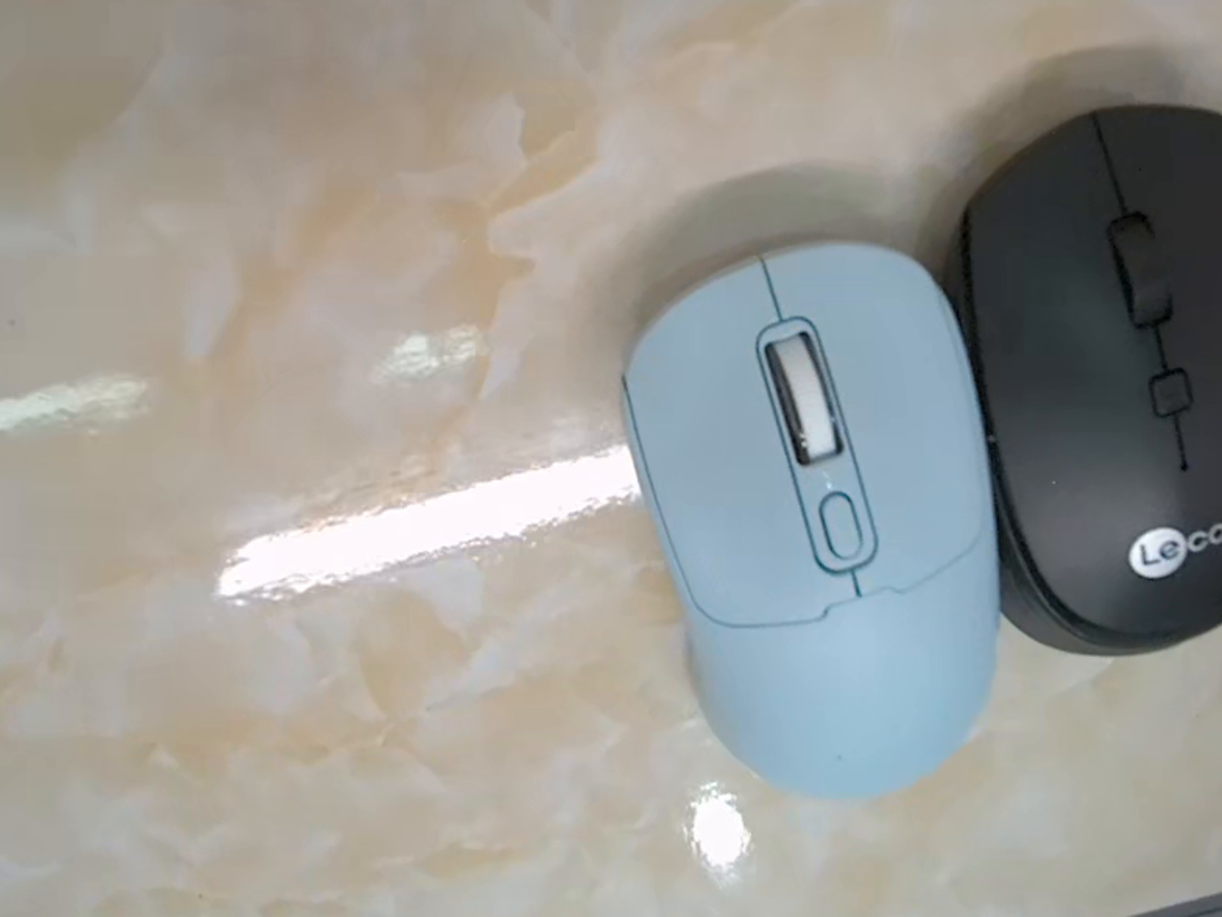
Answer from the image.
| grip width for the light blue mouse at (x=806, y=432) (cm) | 5 |
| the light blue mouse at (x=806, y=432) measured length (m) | 0.09 |
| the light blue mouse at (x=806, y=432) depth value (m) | 0.17 |
